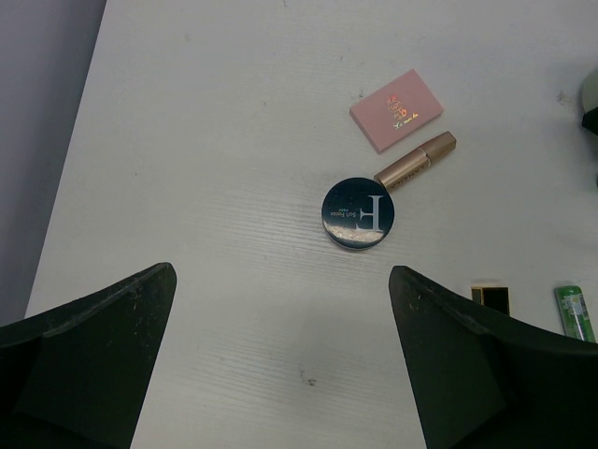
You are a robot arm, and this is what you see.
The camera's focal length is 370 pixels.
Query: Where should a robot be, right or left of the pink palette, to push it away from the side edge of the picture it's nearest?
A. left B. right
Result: B
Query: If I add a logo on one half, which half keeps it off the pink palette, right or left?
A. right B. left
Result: B
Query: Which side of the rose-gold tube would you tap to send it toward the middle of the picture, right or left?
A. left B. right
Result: B
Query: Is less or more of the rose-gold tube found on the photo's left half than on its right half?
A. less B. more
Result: A
